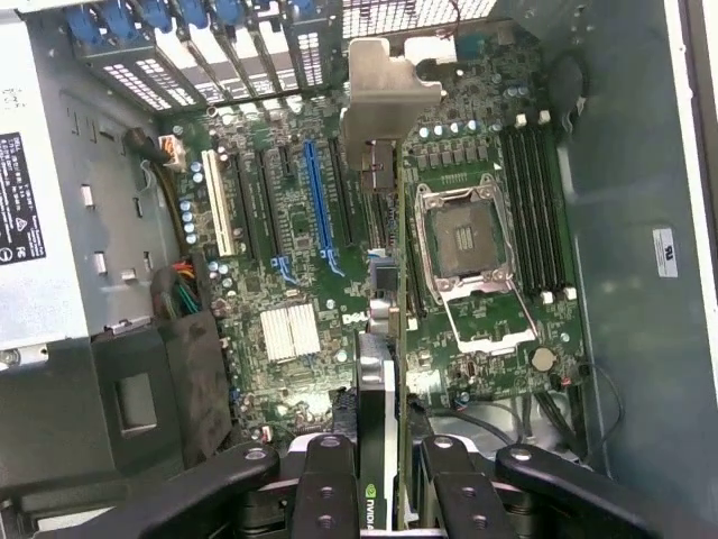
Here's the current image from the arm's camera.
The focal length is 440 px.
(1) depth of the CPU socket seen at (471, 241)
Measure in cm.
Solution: about 37.6 centimeters
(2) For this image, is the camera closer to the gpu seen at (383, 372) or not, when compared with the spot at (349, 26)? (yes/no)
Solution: yes
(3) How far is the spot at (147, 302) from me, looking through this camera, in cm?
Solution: about 29.8 centimeters
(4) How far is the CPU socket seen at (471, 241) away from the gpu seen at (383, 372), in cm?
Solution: about 26.0 centimeters
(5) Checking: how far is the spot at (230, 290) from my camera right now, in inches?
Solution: about 14.6 inches
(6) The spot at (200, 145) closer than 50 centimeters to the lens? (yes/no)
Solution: yes
